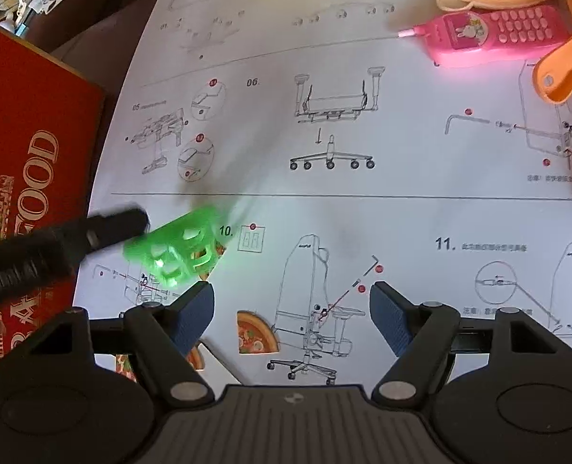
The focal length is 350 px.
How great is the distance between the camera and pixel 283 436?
0.159ft

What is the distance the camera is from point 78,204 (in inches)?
13.35

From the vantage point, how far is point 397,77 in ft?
0.631

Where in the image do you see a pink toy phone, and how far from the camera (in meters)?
(488, 36), 0.155 meters

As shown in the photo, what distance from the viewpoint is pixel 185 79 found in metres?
0.276

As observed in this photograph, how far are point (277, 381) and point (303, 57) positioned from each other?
212 millimetres

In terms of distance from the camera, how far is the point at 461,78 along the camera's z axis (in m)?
0.174

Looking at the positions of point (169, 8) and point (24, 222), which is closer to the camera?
point (24, 222)

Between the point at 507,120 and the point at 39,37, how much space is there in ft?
3.874

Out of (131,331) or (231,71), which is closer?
(131,331)

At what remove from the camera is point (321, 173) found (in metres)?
0.204

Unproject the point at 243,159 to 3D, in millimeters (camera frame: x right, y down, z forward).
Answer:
(-28, -48, 231)

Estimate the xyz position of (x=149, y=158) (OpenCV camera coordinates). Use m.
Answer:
(-0.114, -0.060, 0.275)

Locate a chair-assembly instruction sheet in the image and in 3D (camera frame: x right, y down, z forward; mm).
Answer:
(331,123), at (28, -66, 207)

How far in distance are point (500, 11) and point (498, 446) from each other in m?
0.226

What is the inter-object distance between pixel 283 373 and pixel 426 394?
14.5 centimetres

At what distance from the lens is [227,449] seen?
0.045 meters

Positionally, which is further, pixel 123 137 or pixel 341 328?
pixel 123 137

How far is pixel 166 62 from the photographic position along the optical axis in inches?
11.60
